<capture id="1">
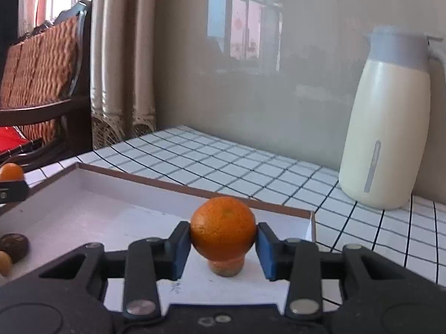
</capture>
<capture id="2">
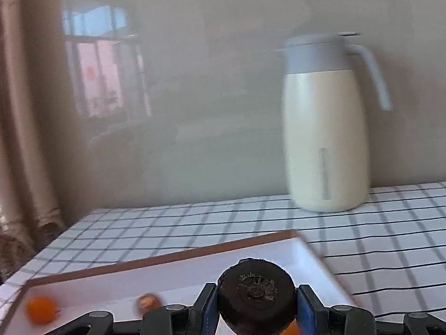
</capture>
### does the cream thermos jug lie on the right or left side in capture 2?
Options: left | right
right

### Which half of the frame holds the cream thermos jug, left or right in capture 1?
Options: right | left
right

